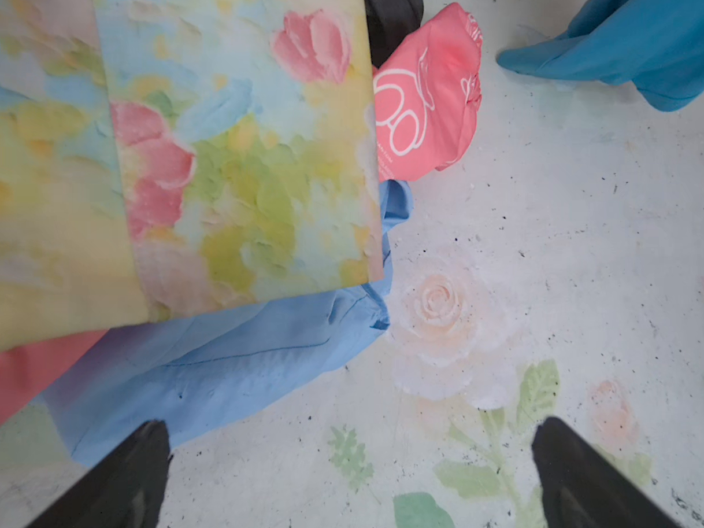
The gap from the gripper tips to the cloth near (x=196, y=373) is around 113 mm.
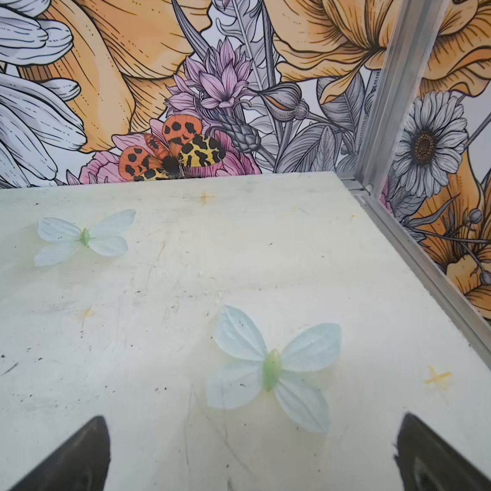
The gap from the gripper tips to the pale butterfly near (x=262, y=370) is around 125 mm.
